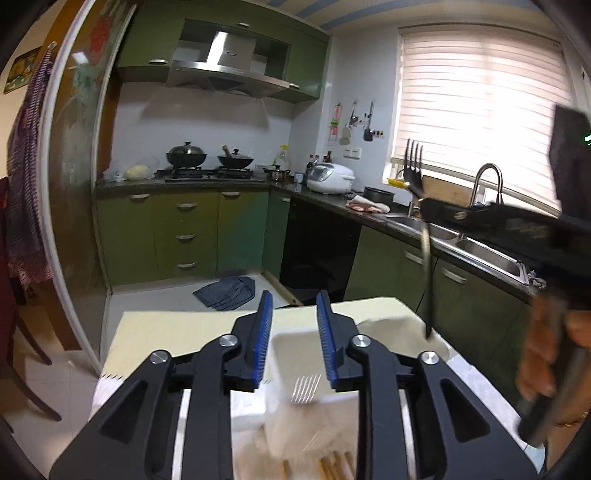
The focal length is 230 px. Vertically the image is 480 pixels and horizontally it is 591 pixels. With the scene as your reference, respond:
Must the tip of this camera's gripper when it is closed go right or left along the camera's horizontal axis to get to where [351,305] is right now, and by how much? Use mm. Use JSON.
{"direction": "right", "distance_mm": 124}

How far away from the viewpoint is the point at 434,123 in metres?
1.15

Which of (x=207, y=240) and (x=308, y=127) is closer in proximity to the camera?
(x=207, y=240)

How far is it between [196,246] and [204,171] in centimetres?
63.7

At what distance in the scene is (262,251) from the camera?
1.89 metres

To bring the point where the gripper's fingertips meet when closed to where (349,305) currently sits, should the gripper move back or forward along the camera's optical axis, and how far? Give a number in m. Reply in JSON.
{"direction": "forward", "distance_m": 0.336}

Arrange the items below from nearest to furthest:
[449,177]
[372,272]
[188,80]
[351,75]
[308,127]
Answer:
1. [372,272]
2. [449,177]
3. [188,80]
4. [351,75]
5. [308,127]

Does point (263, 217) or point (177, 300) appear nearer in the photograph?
point (177, 300)

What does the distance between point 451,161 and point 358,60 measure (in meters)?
1.21

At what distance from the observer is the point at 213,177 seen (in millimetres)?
1591

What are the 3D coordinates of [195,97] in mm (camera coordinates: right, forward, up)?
(-854, 1553, 1260)

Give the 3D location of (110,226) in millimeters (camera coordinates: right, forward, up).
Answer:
(-1181, 1119, 102)

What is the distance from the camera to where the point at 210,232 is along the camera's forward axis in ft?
5.11

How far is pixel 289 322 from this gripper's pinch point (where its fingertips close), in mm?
283

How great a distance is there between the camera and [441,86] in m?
1.02

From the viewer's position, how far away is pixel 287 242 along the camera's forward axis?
1.58 metres

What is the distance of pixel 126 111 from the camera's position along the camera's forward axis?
1254 mm

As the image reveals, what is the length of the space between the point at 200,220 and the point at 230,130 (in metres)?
0.96

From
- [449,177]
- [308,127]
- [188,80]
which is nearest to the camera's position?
[449,177]

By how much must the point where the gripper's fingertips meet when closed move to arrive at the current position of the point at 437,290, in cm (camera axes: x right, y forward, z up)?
(55.5, 60.5, -15.0)

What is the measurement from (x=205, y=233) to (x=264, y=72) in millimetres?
1663

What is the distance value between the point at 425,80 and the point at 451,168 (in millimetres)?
691

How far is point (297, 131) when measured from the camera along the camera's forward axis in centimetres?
210.6

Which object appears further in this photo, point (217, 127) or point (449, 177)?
point (217, 127)

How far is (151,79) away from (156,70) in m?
0.22

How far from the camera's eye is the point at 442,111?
108.1 centimetres

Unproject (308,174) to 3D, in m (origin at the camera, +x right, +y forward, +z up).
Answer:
(0.107, 1.589, 0.492)
